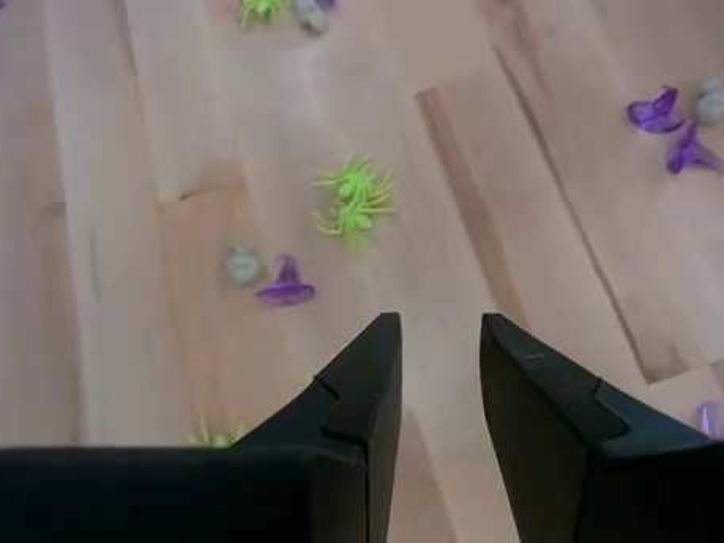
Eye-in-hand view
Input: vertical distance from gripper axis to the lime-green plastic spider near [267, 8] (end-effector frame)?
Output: Go 3.2 inches up.
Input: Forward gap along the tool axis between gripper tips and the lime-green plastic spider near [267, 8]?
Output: About 7.8 inches along the axis.
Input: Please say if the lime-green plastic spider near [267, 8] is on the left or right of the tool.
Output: My answer: left.
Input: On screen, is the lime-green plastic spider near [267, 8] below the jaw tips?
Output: No.
